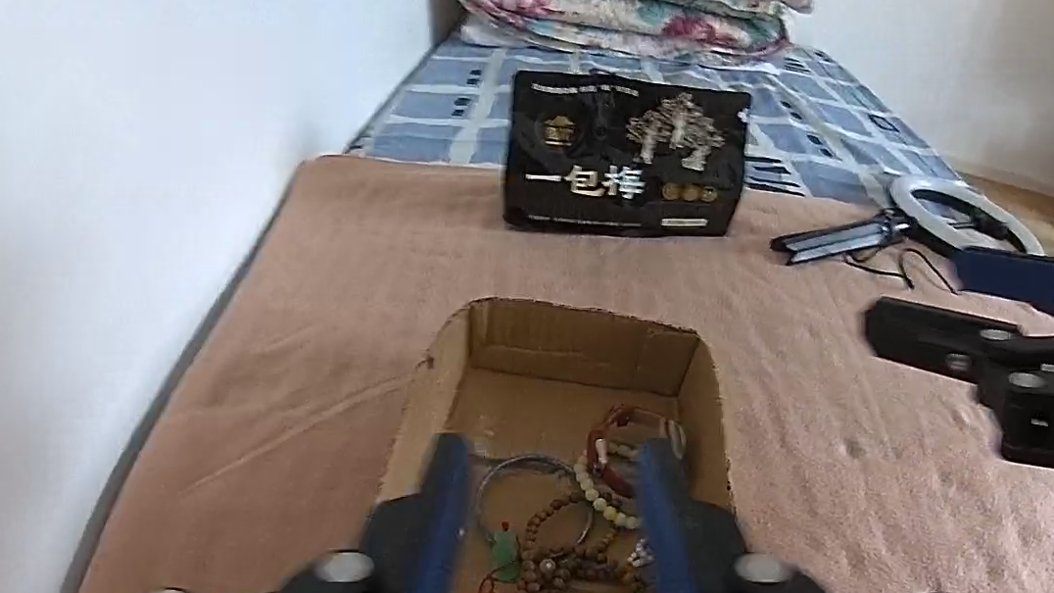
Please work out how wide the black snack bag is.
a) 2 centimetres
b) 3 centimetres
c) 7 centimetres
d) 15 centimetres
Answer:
d
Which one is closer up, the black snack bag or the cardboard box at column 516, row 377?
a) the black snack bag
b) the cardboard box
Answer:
b
